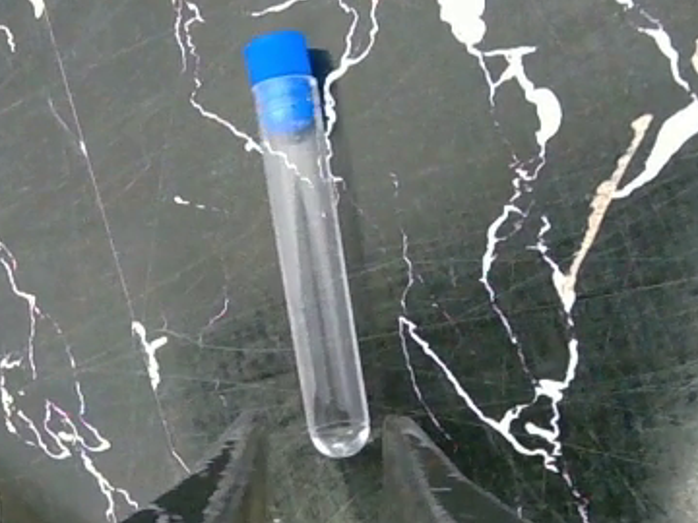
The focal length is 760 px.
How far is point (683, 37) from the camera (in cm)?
12.9
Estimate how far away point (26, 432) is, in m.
0.197
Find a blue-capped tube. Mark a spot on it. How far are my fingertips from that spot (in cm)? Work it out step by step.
Where the fingertips would meet: at (328, 440), depth ≈ 14.9 cm
Blue-capped tube: at (301, 196), depth ≈ 15.7 cm
Forward = object depth - fingertip depth = 15.7 - 14.9 = 0.8 cm
Right of the fingertips ≈ -0.6 cm
Down from the fingertips ≈ -4.9 cm
Total distance = √(forward² + right² + down²) = √(0.8² + (-0.6)² + (-4.9)²) = 5.0 cm
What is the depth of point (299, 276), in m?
0.158
